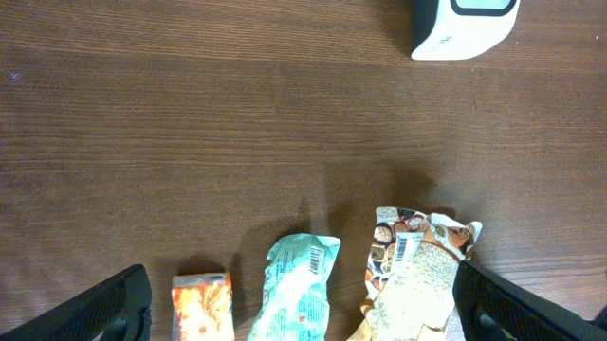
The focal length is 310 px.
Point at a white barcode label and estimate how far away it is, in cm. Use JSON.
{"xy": [317, 252], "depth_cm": 29.0}
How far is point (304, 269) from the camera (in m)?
0.29
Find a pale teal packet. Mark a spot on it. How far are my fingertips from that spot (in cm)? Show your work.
Where the fingertips would meet: at (301, 279), depth ≈ 9.5 cm
Pale teal packet: at (291, 318), depth ≈ 28.7 cm
Ahead = object depth - fingertip depth = 28.7 - 9.5 = 19.2 cm
Right of the fingertips ≈ -1.2 cm
Down from the fingertips ≈ 10.5 cm
Straight-line distance = √(ahead² + right² + down²) = √(19.2² + (-1.2)² + 10.5²) = 21.9 cm
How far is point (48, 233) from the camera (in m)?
0.27
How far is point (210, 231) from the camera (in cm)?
30.3
